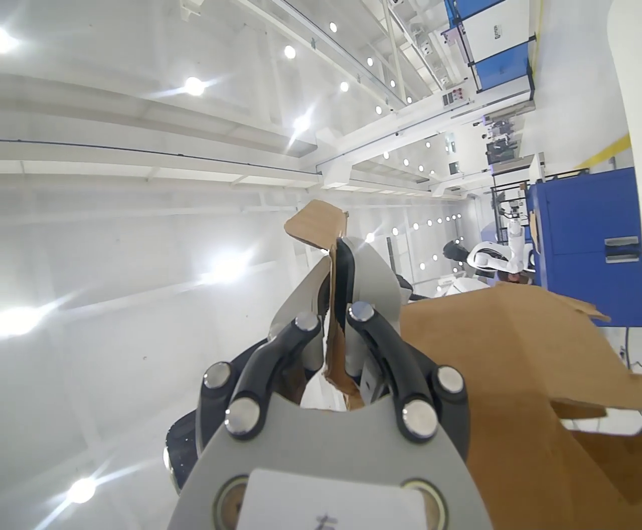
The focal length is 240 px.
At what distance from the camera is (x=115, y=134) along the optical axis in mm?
2368

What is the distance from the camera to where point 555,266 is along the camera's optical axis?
1.026m

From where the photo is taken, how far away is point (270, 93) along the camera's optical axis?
145.79 inches

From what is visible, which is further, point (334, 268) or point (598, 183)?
point (598, 183)

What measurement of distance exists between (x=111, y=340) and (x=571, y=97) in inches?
240.91

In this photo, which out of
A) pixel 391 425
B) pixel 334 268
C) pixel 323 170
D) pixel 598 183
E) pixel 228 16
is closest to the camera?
pixel 391 425

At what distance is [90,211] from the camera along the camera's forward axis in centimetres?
222.3

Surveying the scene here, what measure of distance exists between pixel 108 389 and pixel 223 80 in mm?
3972

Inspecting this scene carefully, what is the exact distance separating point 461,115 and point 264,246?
414.7 centimetres

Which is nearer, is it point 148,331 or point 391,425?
point 391,425

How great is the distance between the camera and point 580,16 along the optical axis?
203.1cm

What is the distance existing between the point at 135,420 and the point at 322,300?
12.205 ft

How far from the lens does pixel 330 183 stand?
497.2 cm

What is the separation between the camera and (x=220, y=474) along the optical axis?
48 mm

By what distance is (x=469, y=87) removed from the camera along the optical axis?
4207mm

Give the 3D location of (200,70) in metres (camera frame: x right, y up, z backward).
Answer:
(-1.672, 2.320, -2.869)

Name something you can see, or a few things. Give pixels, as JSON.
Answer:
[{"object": "carton", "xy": [502, 352]}]

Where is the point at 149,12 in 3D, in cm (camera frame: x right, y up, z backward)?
(-206.0, 267.6, -234.3)
